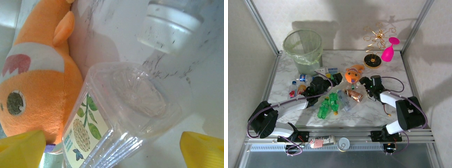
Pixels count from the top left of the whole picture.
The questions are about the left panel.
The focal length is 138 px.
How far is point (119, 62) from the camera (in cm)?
15.0
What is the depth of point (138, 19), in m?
0.132
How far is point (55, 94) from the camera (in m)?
0.127
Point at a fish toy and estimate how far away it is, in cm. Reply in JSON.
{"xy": [35, 80], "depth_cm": 12.5}
